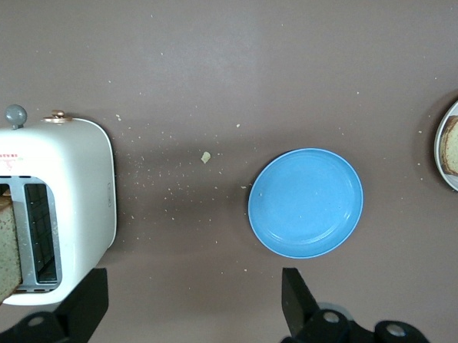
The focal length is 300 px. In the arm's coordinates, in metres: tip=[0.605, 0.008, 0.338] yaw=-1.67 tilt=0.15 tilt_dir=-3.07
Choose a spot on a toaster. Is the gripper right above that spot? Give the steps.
Toaster: at (54, 162)
Spot straight below the gripper: (202, 151)
Error right in the picture: about -0.165 m
Error up in the picture: about 0.025 m (as if seen from straight overhead; perspective puts the point's pixel below the landing spot)
Picture right, in the arm's axes = (cos(yaw), sin(yaw)) = (cos(-1.67), sin(-1.67)) = (-0.099, -0.995)
Picture up, in the arm's axes = (-sin(yaw), cos(yaw)) = (0.995, -0.099)
Move = error right * picture right + error up * picture up = -0.165 * (-0.099, -0.995) + 0.025 * (0.995, -0.099) = (0.041, 0.162) m
New position = tip + move = (0.605, 0.008) + (0.041, 0.162) = (0.646, 0.170) m
Distance to move = sqrt(0.041^2 + 0.162^2) = 0.167 m
Lined up (within 0.02 m)? 0.167 >= 0.02, so no
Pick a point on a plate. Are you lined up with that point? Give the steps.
Plate: at (306, 199)
Spot straight below the gripper: (202, 151)
Error right in the picture: about 0.179 m
Error up in the picture: about -0.089 m
Picture right, in the arm's axes = (cos(yaw), sin(yaw)) = (cos(-1.67), sin(-1.67)) = (-0.099, -0.995)
Picture up, in the arm's axes = (-sin(yaw), cos(yaw)) = (0.995, -0.099)
Move = error right * picture right + error up * picture up = 0.179 * (-0.099, -0.995) + (-0.089) * (0.995, -0.099) = (-0.106, -0.169) m
New position = tip + move = (0.605, 0.008) + (-0.106, -0.169) = (0.499, -0.161) m
Distance to move = sqrt((-0.106)^2 + (-0.169)^2) = 0.199 m
Lined up (within 0.02 m)? 0.199 >= 0.02, so no
